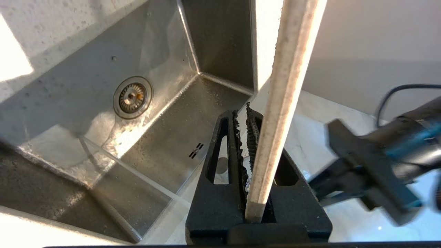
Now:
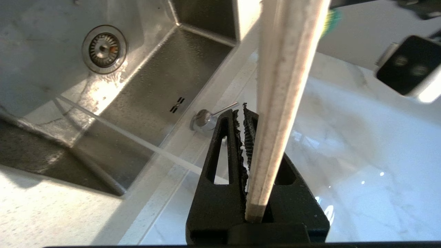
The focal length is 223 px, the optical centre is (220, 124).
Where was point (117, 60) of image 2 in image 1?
[142, 106]
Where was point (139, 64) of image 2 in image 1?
[161, 109]
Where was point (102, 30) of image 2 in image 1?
[133, 80]
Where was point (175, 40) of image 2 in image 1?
[196, 88]
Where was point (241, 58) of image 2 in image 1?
[258, 105]
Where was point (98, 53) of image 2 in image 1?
[125, 100]
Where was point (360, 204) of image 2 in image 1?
out of view
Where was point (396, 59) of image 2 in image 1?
moved
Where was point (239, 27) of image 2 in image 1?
[257, 78]
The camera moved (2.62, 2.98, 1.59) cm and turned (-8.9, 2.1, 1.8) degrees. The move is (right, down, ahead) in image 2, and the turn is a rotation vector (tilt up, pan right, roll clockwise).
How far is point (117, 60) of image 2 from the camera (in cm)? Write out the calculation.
In image 1: (142, 106)
Lens distortion: small
With the camera's turn undone = (142, 106) rotated by (8.9, -2.1, -1.8) degrees = (130, 73)
Parallax in x = 130 - 117 = 13 px
Pixels from centre = 130 - 220 = -90 px
Depth = (focal length × move right - pixels from centre × move ahead) / parallax = (223 × 2.62 - (-90) × 1.59) / 13 = (584.26 - (-143.1)) / 13 = 727.36 / 13 = 56.0 cm
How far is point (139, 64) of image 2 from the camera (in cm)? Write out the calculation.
In image 1: (161, 109)
Lens distortion: small
With the camera's turn undone = (161, 109) rotated by (8.9, -2.1, -1.8) degrees = (150, 75)
Parallax in x = 150 - 139 = 11 px
Pixels from centre = 150 - 220 = -70 px
Depth = (focal length × move right - pixels from centre × move ahead) / parallax = (223 × 2.62 - (-70) × 1.59) / 11 = (584.26 - (-111.3)) / 11 = 695.56 / 11 = 63.2 cm
